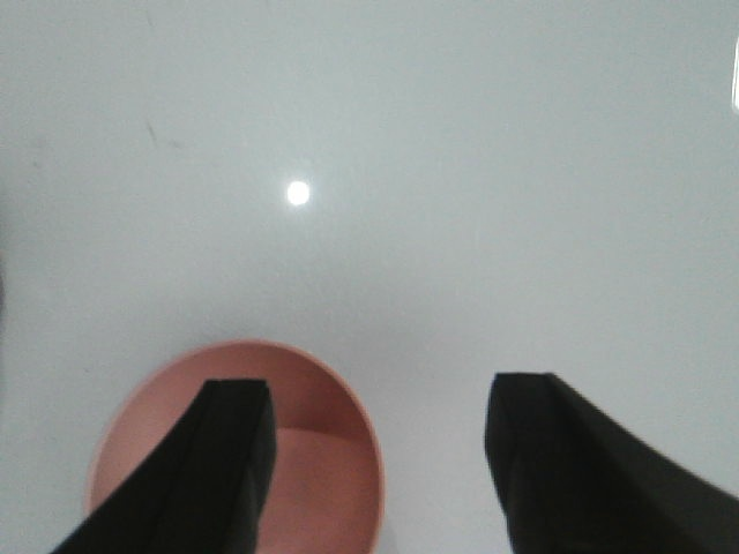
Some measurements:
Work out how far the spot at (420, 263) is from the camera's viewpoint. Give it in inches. Roughly 14.1 in from the viewpoint.
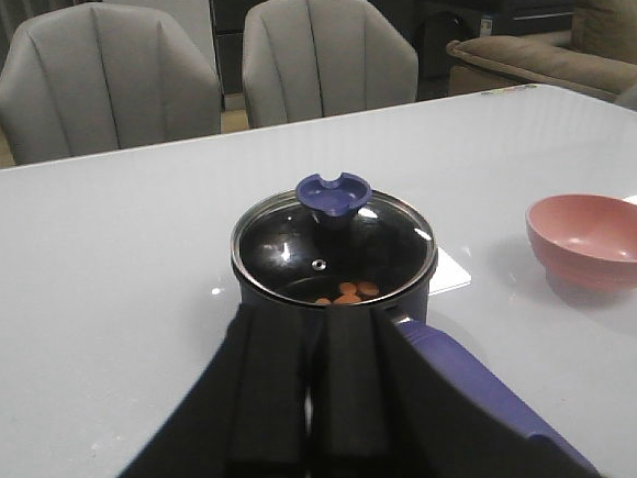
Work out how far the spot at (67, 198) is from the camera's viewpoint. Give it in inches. Roughly 28.9 in from the viewpoint.
